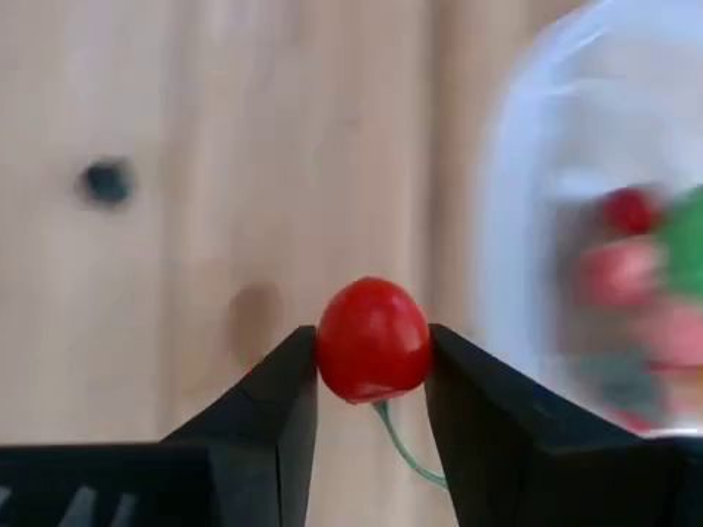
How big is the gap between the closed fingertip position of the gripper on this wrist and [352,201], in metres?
0.083

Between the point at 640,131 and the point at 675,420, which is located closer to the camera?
the point at 675,420

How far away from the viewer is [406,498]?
17.7cm

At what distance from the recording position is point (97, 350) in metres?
0.151

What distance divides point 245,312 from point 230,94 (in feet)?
0.257

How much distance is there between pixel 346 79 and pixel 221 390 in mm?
123

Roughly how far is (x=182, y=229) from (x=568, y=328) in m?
0.157

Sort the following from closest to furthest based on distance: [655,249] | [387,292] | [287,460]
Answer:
[287,460] < [387,292] < [655,249]

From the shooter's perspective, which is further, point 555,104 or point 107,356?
point 555,104

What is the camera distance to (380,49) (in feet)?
0.616

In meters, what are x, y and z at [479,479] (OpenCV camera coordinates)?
(0.020, 0.034, 0.074)

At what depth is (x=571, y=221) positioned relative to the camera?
0.202 metres

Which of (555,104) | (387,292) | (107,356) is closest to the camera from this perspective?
(387,292)

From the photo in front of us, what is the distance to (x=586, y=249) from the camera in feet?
0.668

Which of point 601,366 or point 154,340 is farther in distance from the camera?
point 601,366

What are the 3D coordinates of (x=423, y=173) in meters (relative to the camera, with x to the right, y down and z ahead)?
(0.028, -0.035, 0.189)

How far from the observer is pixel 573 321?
200mm

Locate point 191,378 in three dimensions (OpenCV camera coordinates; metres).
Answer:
(-0.055, 0.039, 0.159)

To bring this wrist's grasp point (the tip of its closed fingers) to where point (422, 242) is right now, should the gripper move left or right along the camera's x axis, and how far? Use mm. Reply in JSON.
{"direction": "right", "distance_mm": 21}

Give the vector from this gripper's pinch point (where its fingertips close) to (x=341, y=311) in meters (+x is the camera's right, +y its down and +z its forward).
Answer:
(-0.008, -0.010, -0.018)

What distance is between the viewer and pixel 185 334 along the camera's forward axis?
160 mm

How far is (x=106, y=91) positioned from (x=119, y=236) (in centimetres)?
5.0

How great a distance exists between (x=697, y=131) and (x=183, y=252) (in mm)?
238

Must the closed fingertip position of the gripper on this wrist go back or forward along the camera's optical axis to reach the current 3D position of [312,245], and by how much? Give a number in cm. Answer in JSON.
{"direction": "forward", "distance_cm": 6.5}

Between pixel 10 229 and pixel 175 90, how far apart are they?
7.1 centimetres

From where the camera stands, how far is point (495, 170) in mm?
195

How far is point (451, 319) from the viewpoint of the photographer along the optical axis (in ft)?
0.613
